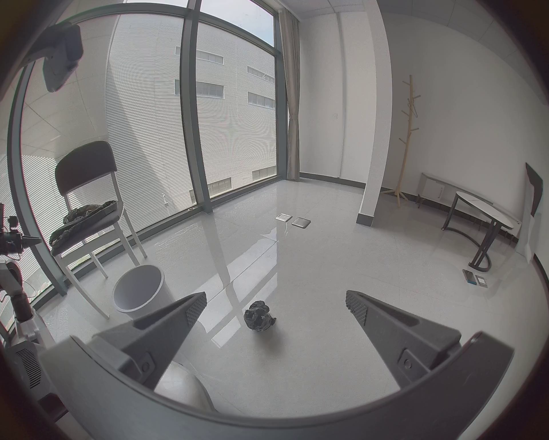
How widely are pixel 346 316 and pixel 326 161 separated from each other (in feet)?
7.43

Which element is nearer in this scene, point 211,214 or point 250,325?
point 250,325

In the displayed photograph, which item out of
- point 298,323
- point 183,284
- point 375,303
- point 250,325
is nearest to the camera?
point 375,303

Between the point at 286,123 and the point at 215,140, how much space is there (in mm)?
1225

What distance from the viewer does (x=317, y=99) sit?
1.84m

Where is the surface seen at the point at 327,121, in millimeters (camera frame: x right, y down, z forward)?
(817, -1510, 1945)

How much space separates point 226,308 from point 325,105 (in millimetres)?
2659

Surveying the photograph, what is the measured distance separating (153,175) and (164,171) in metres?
0.11

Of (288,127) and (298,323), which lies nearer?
(298,323)

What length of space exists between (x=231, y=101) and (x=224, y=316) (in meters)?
1.95

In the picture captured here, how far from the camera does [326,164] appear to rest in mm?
2266

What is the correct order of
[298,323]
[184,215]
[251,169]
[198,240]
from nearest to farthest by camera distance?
1. [298,323]
2. [198,240]
3. [184,215]
4. [251,169]

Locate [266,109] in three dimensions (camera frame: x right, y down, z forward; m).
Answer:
(-0.108, -1.587, 1.836)

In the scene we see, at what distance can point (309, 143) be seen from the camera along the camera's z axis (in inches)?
88.54

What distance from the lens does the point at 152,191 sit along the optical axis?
1.04m

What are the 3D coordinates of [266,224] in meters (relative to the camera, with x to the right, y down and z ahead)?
(-0.063, 0.036, 1.194)

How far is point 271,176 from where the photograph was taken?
235.9cm

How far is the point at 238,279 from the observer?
72.7cm

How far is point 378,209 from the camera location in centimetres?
142.8

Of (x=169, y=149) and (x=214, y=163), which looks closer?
(x=169, y=149)

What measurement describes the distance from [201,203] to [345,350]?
60.70 inches

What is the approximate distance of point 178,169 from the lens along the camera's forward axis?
1.18 meters

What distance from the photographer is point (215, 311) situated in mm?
561
